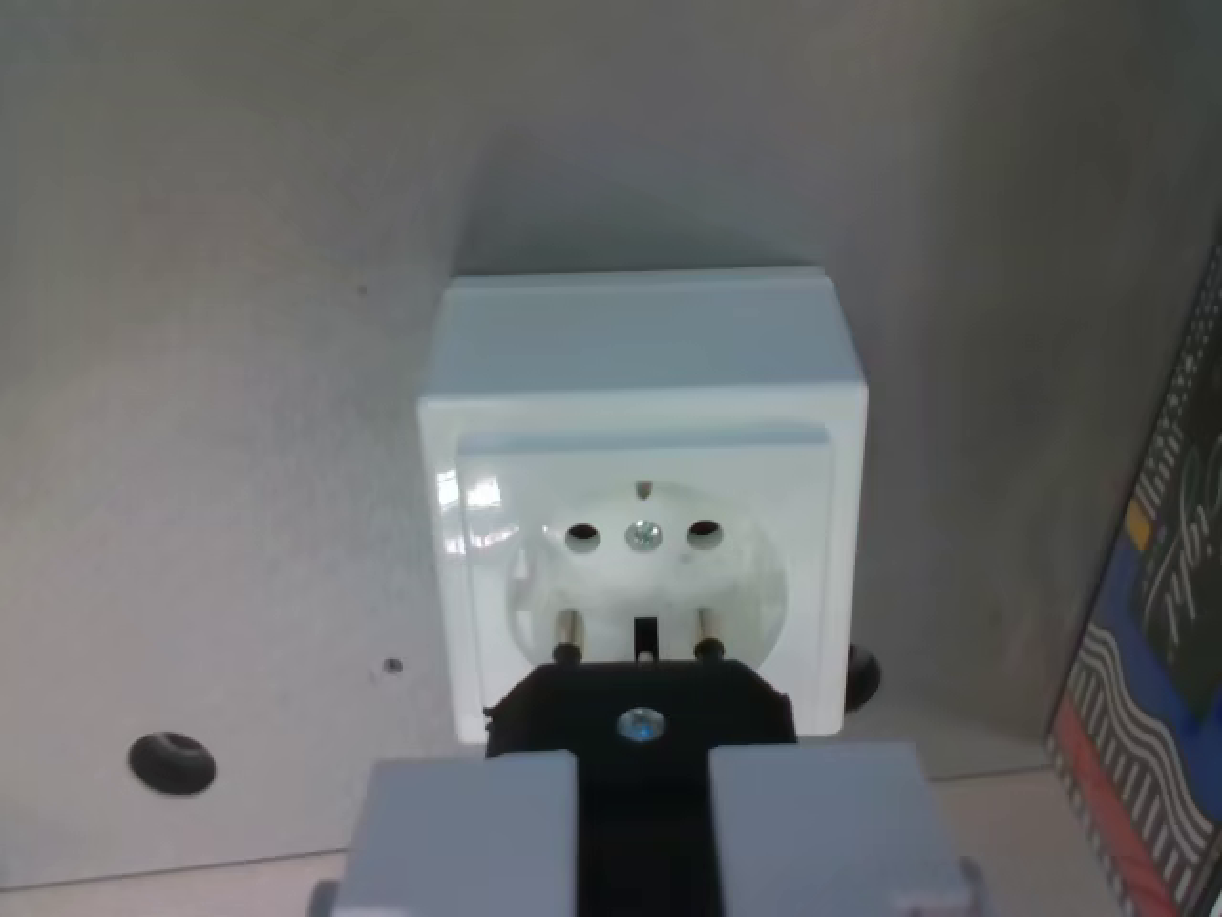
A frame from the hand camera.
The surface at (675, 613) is 3 cm above the tabletop.
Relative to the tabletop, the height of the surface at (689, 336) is 3 cm.
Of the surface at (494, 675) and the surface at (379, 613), the surface at (379, 613) is lower.
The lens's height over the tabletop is 19 cm.
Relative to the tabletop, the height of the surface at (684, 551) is 3 cm.
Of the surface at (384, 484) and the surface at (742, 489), the surface at (384, 484) is lower.
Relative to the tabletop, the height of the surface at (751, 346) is 3 cm.
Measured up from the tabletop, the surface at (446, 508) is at 5 cm.
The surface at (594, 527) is 3 cm above the tabletop.
